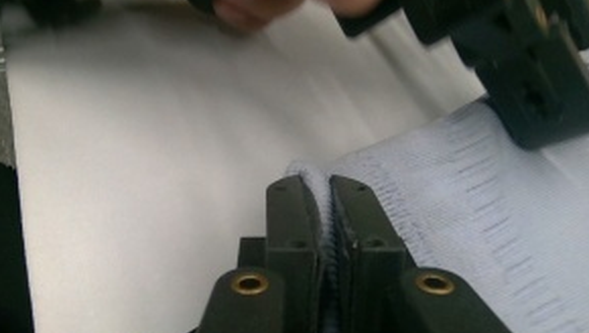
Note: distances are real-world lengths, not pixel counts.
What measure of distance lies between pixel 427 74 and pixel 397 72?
0.047 ft

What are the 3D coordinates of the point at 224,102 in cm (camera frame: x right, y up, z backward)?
(-2.7, 2.4, -17.0)

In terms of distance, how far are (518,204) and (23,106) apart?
0.562ft

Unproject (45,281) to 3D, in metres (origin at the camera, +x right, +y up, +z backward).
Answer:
(-0.070, -0.033, -0.121)

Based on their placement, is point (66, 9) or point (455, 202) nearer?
point (455, 202)

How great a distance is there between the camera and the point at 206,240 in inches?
5.35

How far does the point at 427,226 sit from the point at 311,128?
60 millimetres

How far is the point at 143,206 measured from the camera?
0.457ft

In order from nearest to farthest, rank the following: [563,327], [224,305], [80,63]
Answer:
[224,305] < [563,327] < [80,63]

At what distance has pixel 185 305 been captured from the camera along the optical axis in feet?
0.405

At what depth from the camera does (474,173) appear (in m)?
0.147

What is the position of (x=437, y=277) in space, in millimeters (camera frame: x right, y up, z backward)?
(22, -17, -69)

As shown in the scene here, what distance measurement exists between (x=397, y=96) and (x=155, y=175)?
0.341 feet

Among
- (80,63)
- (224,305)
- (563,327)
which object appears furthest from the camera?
(80,63)

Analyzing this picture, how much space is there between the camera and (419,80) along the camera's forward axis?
19.6 centimetres

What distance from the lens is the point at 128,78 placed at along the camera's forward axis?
0.556ft

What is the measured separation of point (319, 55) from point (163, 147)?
82 millimetres

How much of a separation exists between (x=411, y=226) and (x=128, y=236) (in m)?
0.085

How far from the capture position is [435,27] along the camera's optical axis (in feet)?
0.406

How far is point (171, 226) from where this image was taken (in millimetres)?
137

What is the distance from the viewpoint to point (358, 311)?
0.075m

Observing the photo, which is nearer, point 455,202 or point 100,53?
point 455,202

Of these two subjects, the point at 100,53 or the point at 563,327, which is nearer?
the point at 563,327
